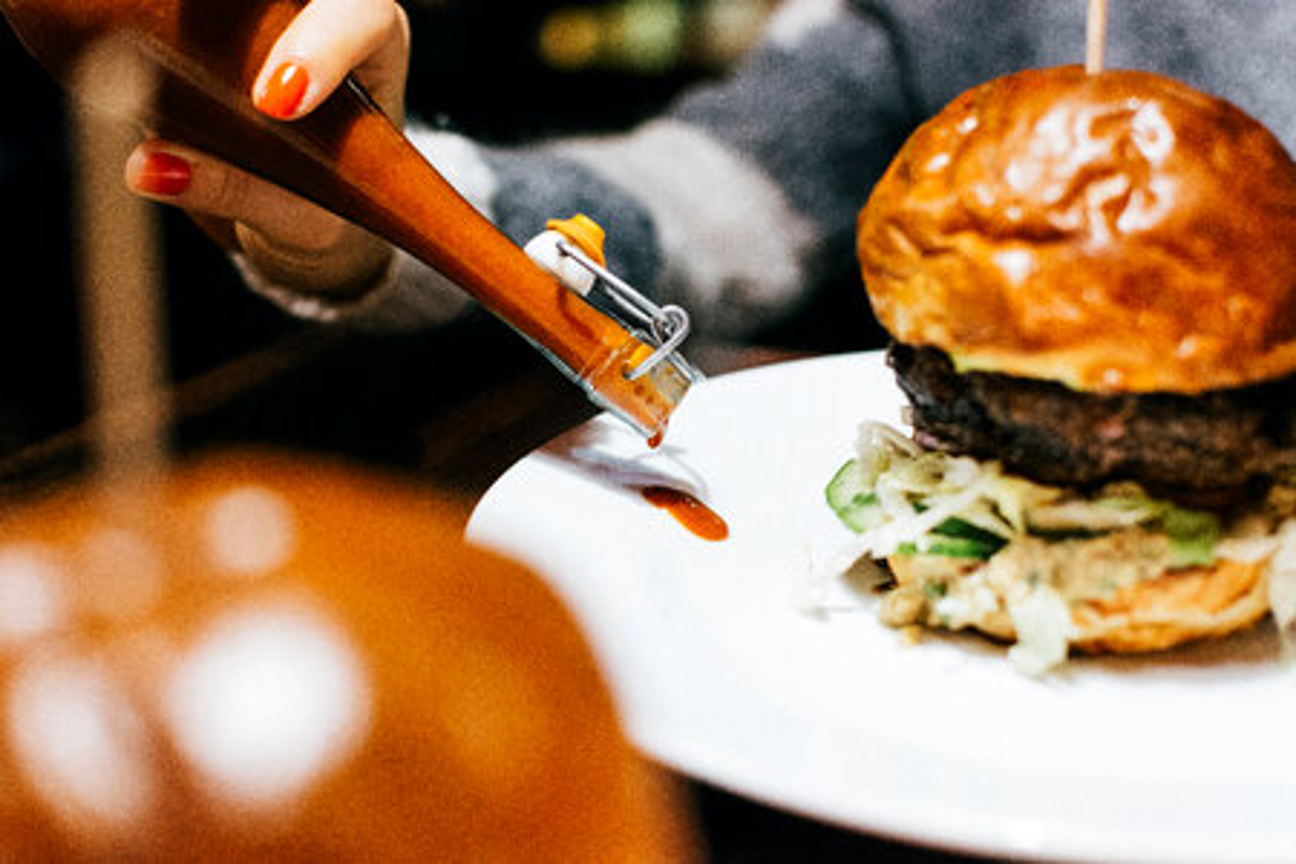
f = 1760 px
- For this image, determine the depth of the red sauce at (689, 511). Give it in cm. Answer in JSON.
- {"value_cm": 43.8}
